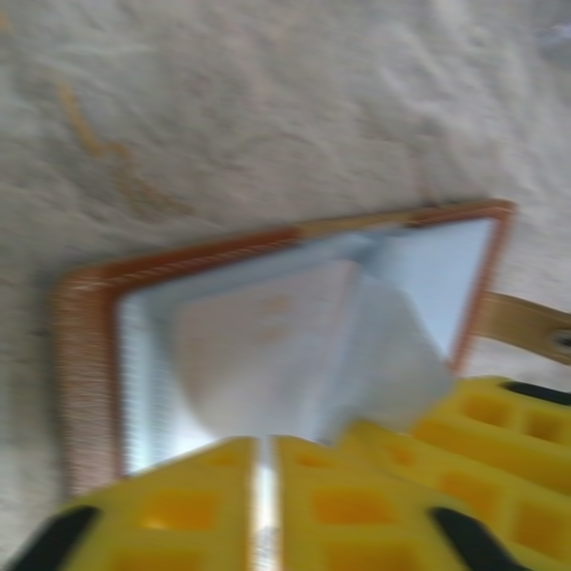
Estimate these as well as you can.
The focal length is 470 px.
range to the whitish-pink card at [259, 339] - 11.7 cm.
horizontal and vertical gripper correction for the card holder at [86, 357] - 3.4 cm left / 2.1 cm up.
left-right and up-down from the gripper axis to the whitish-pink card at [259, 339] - 0.1 cm left / 0.9 cm up.
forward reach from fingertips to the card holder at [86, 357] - 0.6 cm.
